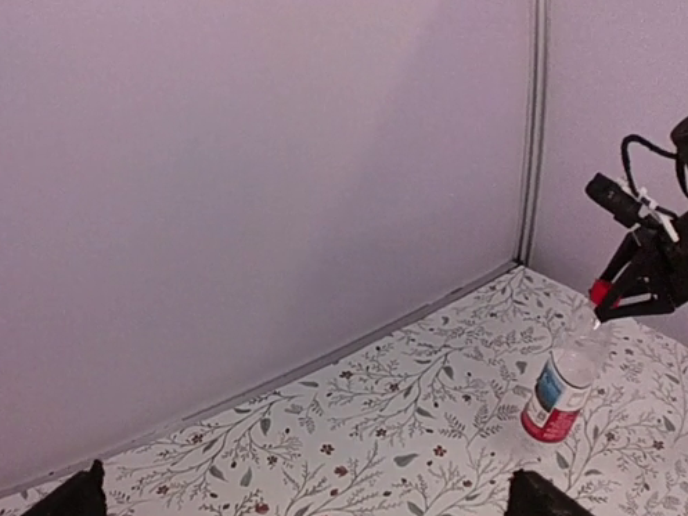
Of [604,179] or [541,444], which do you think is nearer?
[604,179]

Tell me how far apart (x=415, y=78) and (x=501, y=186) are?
0.33 metres

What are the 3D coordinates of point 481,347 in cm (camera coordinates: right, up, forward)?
(22.3, -14.4, 73.7)

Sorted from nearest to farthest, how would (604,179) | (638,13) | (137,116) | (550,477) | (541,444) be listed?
(604,179) < (137,116) < (550,477) < (541,444) < (638,13)

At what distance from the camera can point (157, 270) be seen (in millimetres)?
529

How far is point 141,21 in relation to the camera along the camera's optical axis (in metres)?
0.42

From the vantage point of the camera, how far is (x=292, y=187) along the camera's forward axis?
0.61 meters

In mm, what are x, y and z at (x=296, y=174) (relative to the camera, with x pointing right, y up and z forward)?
(-60, 108, 604)

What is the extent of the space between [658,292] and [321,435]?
43.4cm

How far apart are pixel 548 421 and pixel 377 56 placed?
51.4cm

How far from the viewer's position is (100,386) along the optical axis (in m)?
0.53

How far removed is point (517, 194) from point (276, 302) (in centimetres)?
58.1

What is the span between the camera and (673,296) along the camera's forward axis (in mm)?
366

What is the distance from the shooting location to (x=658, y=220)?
14.74 inches

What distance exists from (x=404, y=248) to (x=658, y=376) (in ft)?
1.57

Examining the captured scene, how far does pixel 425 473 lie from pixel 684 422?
0.40 meters

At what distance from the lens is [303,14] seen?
1.732ft

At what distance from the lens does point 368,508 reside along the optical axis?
0.48m

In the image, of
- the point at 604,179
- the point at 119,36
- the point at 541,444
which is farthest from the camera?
the point at 541,444

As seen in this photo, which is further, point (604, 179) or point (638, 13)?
point (638, 13)

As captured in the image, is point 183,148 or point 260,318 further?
point 260,318

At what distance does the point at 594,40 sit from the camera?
2.392ft

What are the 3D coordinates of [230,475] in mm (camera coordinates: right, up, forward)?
(-136, -267, 525)
